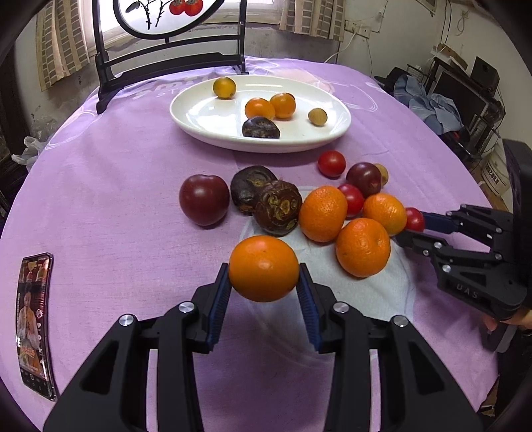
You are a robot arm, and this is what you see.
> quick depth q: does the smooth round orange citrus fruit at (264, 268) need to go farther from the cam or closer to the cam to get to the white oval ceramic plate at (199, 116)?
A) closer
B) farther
B
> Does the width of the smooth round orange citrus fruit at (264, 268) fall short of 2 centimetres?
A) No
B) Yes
A
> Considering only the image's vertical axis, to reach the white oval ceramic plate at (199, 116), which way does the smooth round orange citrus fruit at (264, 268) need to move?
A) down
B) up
B
